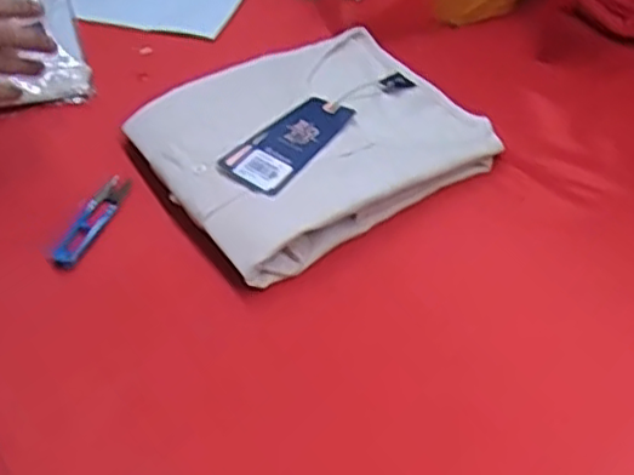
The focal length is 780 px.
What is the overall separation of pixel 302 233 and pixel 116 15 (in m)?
0.445

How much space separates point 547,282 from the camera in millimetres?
592

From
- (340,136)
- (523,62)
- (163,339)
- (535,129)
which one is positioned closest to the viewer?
(163,339)

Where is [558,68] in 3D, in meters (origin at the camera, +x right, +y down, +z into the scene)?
(0.233, -0.163, 0.761)

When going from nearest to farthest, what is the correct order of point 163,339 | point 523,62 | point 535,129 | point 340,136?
1. point 163,339
2. point 340,136
3. point 535,129
4. point 523,62

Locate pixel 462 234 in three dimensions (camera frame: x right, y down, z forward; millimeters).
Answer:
(113, -2, 608)

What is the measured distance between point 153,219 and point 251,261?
9.7 cm

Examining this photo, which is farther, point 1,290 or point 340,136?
point 340,136

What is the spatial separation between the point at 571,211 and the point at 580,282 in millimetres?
65

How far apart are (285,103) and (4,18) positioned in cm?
23.3

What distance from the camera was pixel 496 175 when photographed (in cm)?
64.0

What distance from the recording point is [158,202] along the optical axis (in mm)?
611

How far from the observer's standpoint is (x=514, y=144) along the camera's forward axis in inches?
26.21

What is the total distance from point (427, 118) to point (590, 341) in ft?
0.734

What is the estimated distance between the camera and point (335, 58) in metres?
0.722

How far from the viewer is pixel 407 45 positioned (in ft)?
2.509

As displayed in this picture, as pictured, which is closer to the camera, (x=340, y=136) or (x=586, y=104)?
(x=340, y=136)

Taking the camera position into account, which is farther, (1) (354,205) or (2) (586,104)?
(2) (586,104)

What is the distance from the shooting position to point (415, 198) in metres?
0.617

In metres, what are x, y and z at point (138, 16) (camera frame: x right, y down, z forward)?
(-0.203, -0.252, 0.886)

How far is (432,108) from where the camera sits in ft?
2.201

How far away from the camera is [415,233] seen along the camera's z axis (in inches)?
23.76

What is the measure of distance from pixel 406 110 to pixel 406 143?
43 mm
